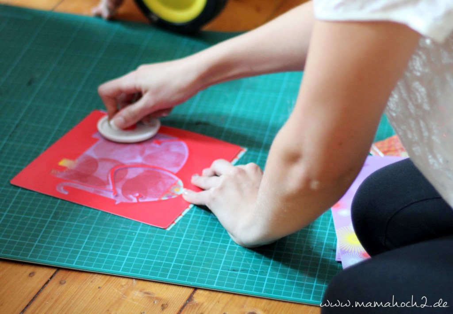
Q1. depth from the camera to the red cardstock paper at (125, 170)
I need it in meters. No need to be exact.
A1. 0.82

